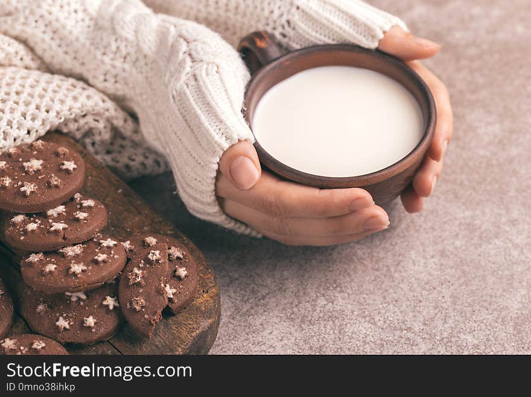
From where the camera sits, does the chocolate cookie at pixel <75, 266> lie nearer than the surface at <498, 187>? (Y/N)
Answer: Y
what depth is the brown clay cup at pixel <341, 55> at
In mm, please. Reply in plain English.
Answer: The distance between the lens and the brown clay cup at pixel <341, 55> is 653 millimetres.
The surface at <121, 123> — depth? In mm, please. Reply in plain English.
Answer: From where the picture was taken, the surface at <121, 123> is about 686 millimetres away.
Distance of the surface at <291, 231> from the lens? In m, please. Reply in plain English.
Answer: Measured from the camera, the surface at <291, 231> is 0.618 metres away.
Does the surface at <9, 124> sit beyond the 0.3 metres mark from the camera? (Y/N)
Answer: Y
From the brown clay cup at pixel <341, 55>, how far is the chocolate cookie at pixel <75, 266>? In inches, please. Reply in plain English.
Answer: Measured point to point, the brown clay cup at pixel <341, 55> and the chocolate cookie at pixel <75, 266> are 8.7 inches apart.
